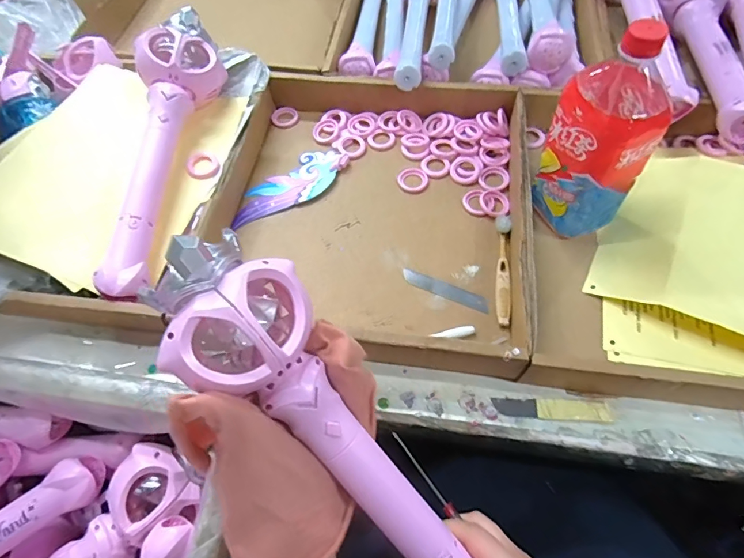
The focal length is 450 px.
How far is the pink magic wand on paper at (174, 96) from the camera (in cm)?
51.3
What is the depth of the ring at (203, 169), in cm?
55.0
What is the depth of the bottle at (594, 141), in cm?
44.4
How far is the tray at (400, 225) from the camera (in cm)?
52.7
